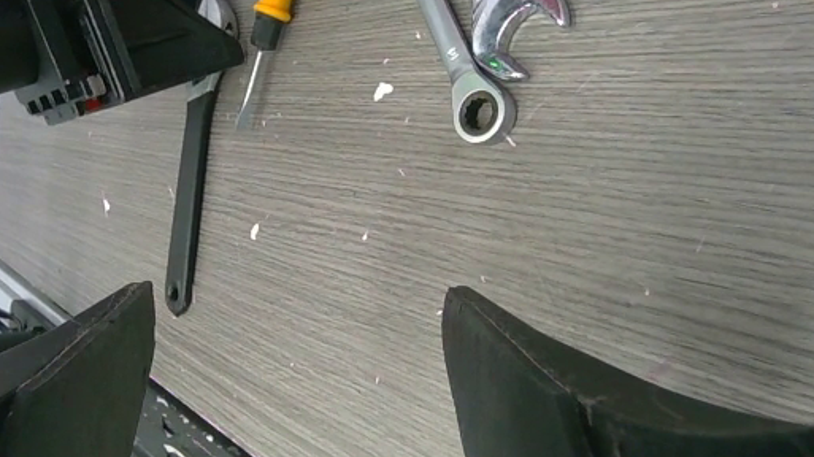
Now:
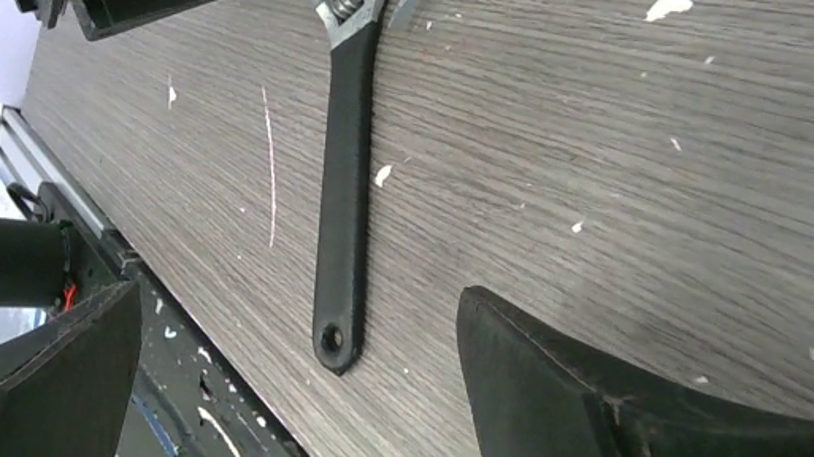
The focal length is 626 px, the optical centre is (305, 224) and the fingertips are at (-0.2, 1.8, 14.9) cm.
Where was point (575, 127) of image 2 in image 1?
[352, 173]
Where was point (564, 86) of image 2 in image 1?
[341, 149]
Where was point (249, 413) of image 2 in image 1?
[201, 435]
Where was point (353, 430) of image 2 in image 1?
[269, 420]
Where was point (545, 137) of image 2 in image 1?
[338, 183]
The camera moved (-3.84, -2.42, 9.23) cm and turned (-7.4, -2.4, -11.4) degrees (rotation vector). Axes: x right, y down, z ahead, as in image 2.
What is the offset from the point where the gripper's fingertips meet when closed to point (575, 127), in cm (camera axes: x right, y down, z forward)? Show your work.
In image 1: (352, 173)
Lens distortion: small
Without the rotation = (352, 173) rotated by (7.4, 2.4, 11.4) degrees = (397, 104)
Parallax in x = 397 - 575 = -178 px
Pixels from centre = 397 - 305 = 92 px
Depth = (focal length * move right - pixels from centre * move ahead) / parallax = (626 * (-3.84) - 92 * 9.23) / (-178) = (-2403.84 - 849.16) / (-178) = -3253 / (-178) = 18.3 cm
Right of the camera = (x - centre x) * depth / focal length = (575 - 305) * 18.3 / 626 = 7.9 cm
Down from the camera = (y - centre y) * depth / focal length = (127 - 224) * 18.3 / 626 = -2.8 cm
From the fingertips = (right, down, depth) - fingertips = (7.9, -2.8, 18.3) - (-0.2, 1.8, 14.9) = (8.1, -4.6, 3.4) cm
Would closing now pinch that exact spot? no
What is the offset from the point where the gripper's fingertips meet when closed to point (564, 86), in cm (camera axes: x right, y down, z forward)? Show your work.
In image 1: (341, 149)
Lens distortion: small
Without the rotation = (341, 149) rotated by (7.4, 2.4, 11.4) degrees = (391, 77)
Parallax in x = 391 - 564 = -173 px
Pixels from centre = 391 - 305 = 86 px
Depth = (focal length * move right - pixels from centre * move ahead) / parallax = (626 * (-3.84) - 86 * 9.23) / (-173) = (-2403.84 - 793.78) / (-173) = -3197.62 / (-173) = 18.5 cm
Right of the camera = (x - centre x) * depth / focal length = (564 - 305) * 18.5 / 626 = 7.7 cm
Down from the camera = (y - centre y) * depth / focal length = (86 - 224) * 18.5 / 626 = -4.1 cm
From the fingertips = (right, down, depth) - fingertips = (7.7, -4.1, 18.5) - (-0.2, 1.8, 14.9) = (7.9, -5.9, 3.6) cm
Would closing now pinch that exact spot? no
